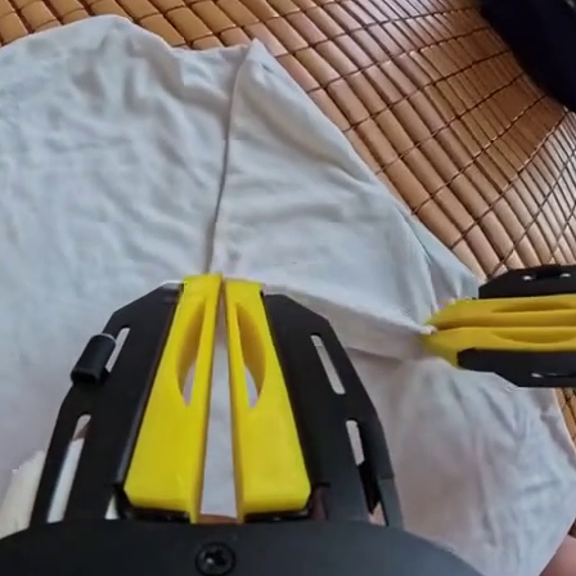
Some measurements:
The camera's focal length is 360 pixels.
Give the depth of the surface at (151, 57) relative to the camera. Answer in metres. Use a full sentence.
The distance from the camera to the surface at (151, 57) is 0.222 meters.

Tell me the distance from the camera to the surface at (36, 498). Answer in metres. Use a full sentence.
The range from the camera to the surface at (36, 498) is 0.052 meters.

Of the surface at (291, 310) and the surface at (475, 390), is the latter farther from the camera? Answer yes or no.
yes

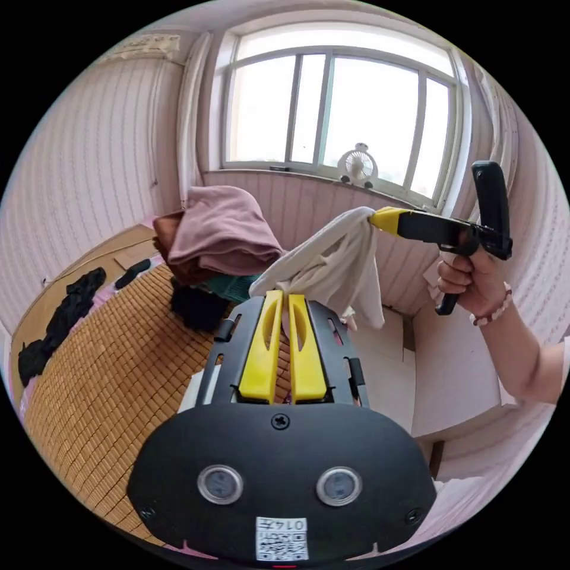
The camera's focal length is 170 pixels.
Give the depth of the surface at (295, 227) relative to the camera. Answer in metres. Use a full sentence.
The distance from the camera to the surface at (295, 227) is 1.499 meters.

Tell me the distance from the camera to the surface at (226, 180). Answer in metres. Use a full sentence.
The range from the camera to the surface at (226, 180) is 1.509 meters.

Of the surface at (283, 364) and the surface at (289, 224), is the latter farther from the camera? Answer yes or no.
yes

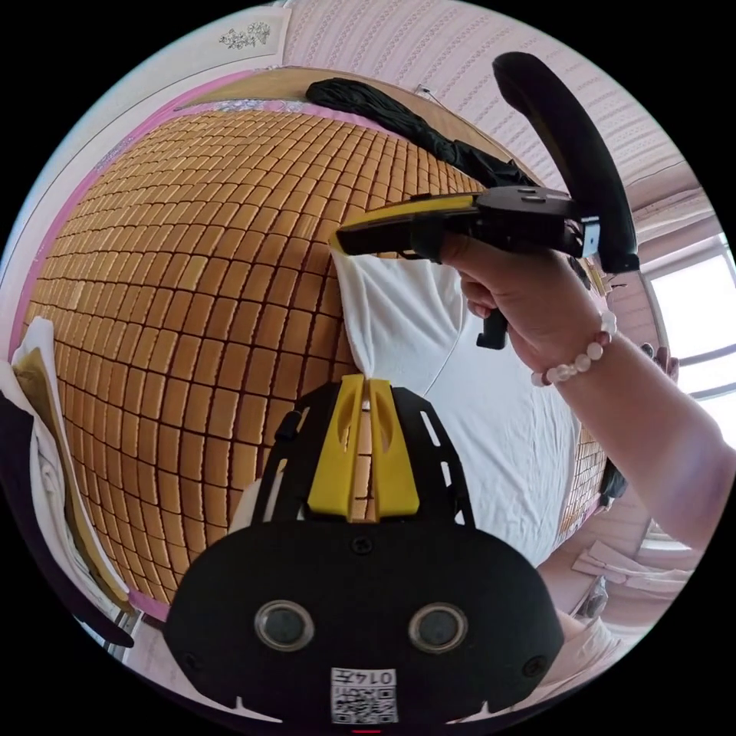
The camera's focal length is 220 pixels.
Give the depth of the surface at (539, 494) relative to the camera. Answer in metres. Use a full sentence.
The distance from the camera to the surface at (539, 494) is 0.313 meters.

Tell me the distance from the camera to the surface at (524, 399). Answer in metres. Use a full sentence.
The range from the camera to the surface at (524, 399) is 0.315 meters.

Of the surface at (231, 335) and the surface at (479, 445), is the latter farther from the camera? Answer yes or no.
yes

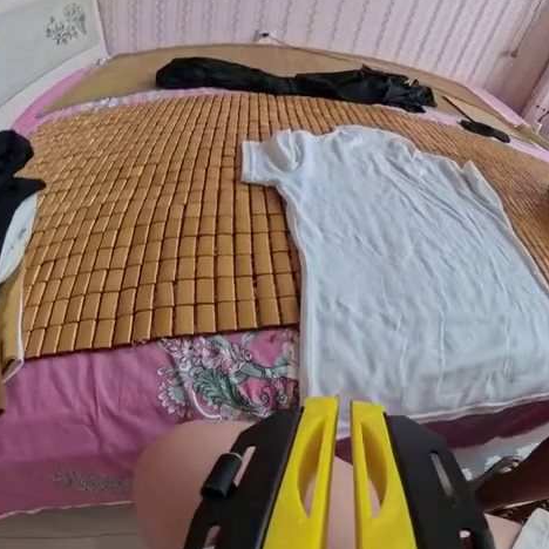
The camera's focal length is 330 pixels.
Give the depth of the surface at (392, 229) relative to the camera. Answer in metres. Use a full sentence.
The distance from the camera to the surface at (392, 229) is 0.575 meters.

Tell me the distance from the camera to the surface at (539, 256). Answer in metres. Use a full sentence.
The range from the camera to the surface at (539, 256) is 0.608 meters.

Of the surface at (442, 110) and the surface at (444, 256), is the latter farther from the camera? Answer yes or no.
no

